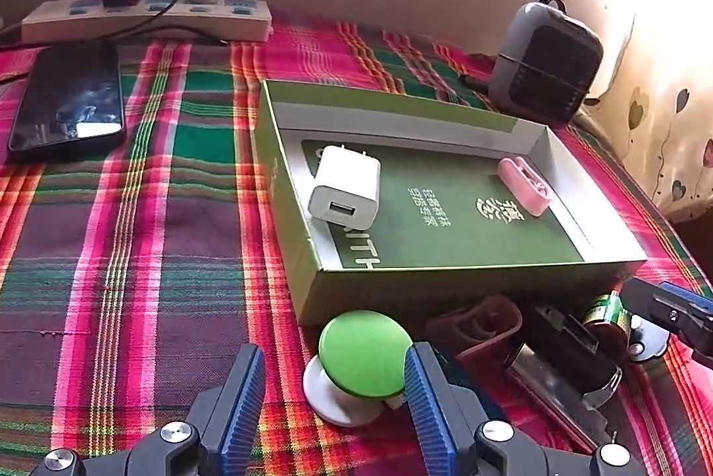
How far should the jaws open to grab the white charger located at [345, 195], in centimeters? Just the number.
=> 3.3
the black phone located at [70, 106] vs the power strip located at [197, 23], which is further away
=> power strip
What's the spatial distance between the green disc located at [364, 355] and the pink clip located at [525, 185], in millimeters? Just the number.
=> 204
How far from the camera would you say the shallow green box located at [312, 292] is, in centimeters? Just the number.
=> 14.4
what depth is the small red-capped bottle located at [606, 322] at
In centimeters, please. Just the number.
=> 17.7
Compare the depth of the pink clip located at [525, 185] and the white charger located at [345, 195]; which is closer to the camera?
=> white charger
